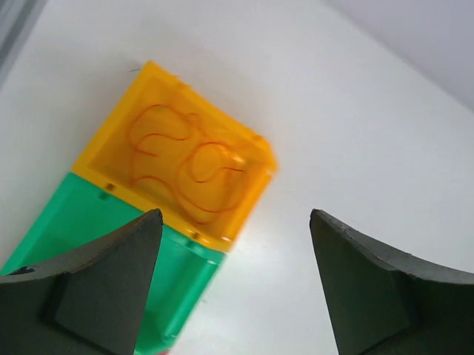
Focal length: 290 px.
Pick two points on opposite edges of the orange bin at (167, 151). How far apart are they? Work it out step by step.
True size ≈ 17.0 cm
Edges: (110, 115), (255, 202)
Size in the image = √((255 - 110)² + (202 - 115)²) = 169 px
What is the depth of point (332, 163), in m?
0.396
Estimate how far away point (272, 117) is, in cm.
36.9
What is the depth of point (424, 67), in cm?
42.5
